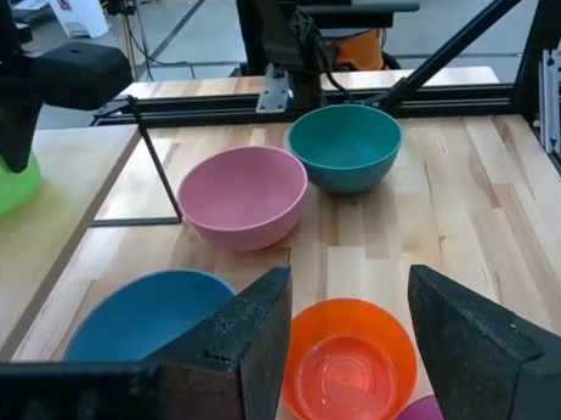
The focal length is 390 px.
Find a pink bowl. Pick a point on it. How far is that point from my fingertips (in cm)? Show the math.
Where the fingertips would meet: at (352, 281), depth ≈ 11.0 cm
Pink bowl: at (241, 194), depth ≈ 51.1 cm
Forward = object depth − fingertip depth = 51.1 − 11.0 = 40.1 cm
Right of the fingertips ≈ -10.7 cm
Down from the fingertips ≈ -4.2 cm
Total distance = √(forward² + right² + down²) = √(40.1² + (-10.7)² + (-4.2)²) = 41.7 cm
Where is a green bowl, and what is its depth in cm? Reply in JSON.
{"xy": [343, 136], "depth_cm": 57.9}
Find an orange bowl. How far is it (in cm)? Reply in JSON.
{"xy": [351, 365], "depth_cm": 36.5}
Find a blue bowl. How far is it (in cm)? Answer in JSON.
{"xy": [175, 298], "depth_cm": 37.7}
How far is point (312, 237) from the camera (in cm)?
48.6
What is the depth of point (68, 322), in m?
0.42
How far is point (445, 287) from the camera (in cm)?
8.9
